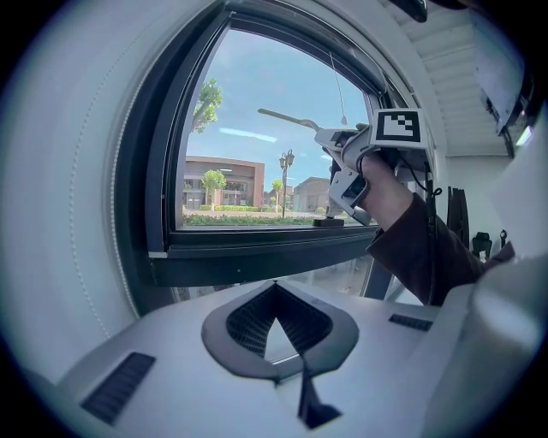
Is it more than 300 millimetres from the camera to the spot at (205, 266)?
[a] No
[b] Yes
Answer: [a]
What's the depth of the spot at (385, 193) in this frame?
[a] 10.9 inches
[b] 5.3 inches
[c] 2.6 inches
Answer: [b]
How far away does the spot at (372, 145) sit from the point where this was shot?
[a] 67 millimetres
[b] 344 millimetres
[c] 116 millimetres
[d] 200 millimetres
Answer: [c]
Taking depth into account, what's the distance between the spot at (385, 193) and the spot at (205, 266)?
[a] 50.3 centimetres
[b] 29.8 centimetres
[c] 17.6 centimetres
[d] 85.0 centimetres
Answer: [b]
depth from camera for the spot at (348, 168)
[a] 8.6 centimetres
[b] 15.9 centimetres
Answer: [b]
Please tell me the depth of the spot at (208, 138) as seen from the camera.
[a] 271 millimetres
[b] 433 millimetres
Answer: [a]
